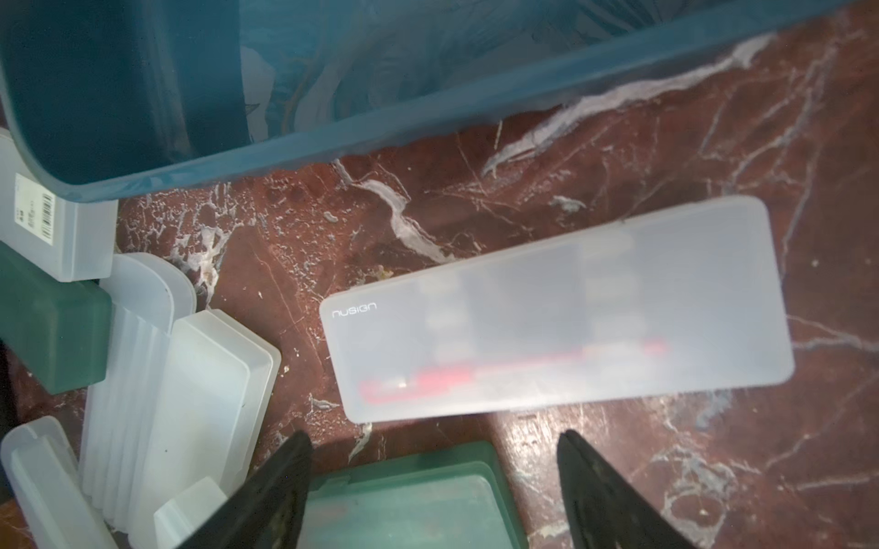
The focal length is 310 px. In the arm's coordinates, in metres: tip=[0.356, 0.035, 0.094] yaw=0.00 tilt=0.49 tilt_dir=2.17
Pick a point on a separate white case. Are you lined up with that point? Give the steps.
Separate white case: at (639, 305)
Where the gripper would land: (469, 369)
Offset right in the image ≈ 0.073 m
Offset up in the image ≈ 0.034 m
Image right, in the arm's axes = (cos(yaw), sin(yaw)) = (cos(0.00), sin(0.00)) = (1.000, 0.000)
Image up, in the arm's axes = (-sin(yaw), cos(yaw)) = (0.000, 1.000)
Move = offset right × image right + offset up × image up = 0.073 × (1.000, 0.000) + 0.034 × (0.000, 1.000) = (0.073, 0.034) m
New position = tip + move = (0.356, 0.035) + (0.073, 0.034) = (0.429, 0.069) m
Length of the move = √(0.073² + 0.034²) = 0.081 m
Lined up (within 0.02 m)? 0.081 ≥ 0.02, so no
